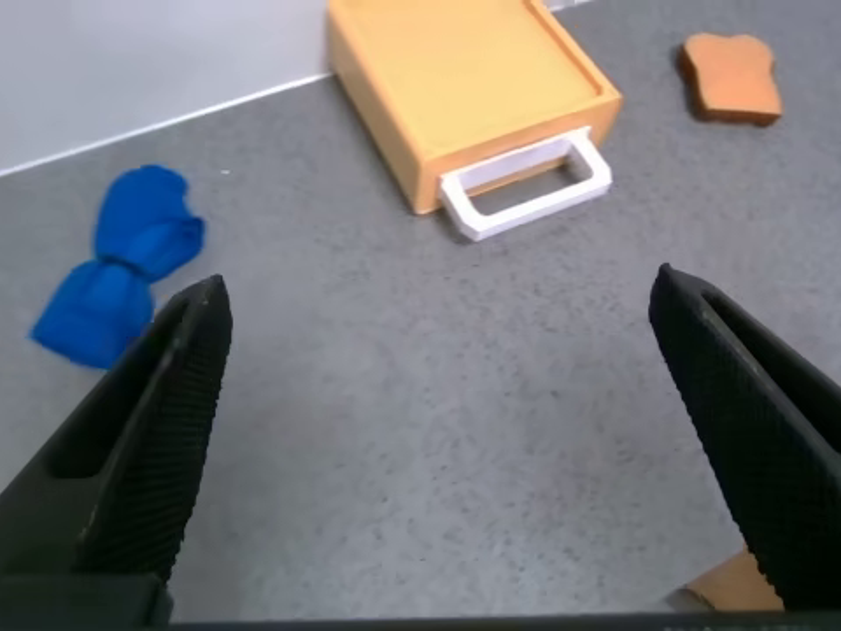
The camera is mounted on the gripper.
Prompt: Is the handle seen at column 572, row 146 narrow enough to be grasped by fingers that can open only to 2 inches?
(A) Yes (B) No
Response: B

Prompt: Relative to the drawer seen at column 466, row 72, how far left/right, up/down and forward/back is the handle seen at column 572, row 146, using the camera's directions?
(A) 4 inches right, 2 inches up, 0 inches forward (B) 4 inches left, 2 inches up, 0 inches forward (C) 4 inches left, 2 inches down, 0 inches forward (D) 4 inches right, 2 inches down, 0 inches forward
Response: D

